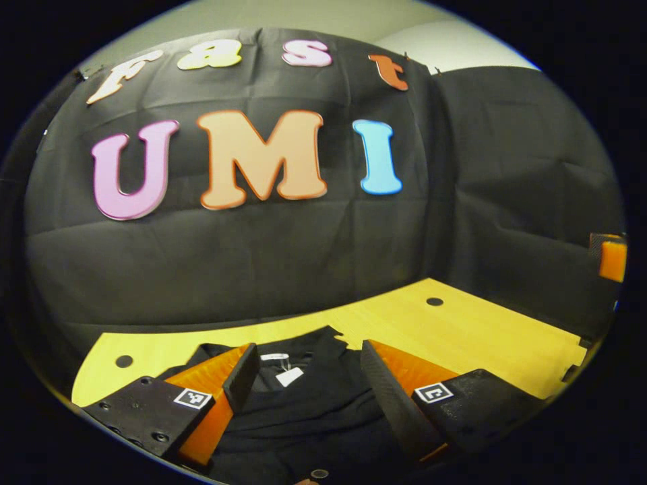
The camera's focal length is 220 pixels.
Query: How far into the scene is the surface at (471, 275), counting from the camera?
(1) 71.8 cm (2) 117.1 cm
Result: 1
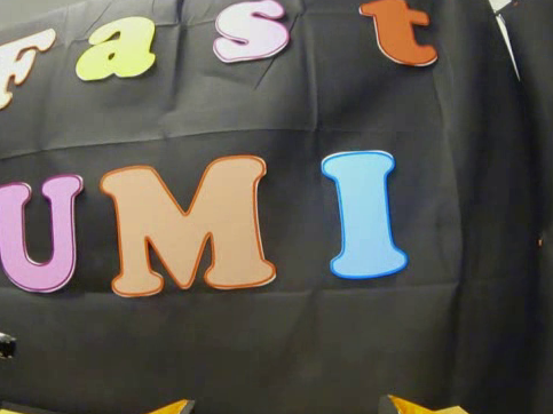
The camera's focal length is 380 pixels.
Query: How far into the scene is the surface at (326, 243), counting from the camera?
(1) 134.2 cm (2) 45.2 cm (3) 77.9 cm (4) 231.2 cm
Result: 3
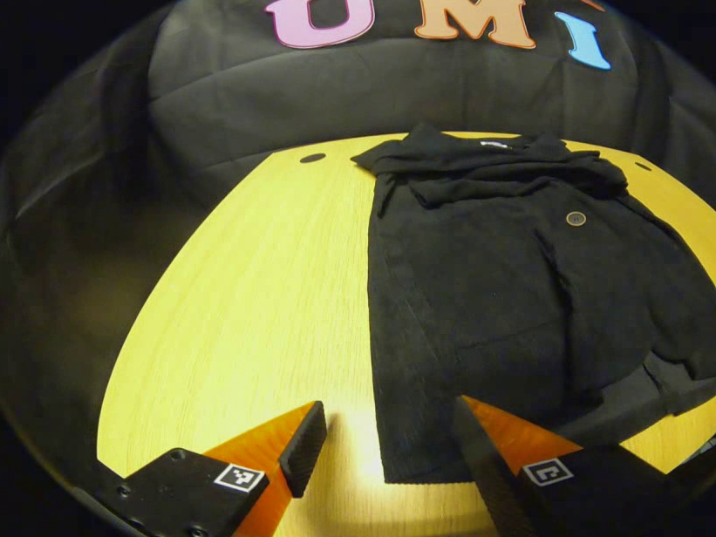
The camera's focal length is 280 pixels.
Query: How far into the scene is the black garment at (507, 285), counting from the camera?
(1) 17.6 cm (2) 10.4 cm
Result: 1
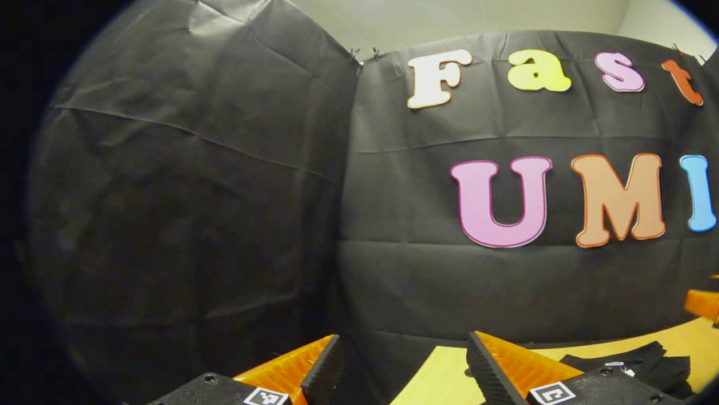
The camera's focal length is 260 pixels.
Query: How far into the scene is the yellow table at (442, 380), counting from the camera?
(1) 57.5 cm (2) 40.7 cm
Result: 2
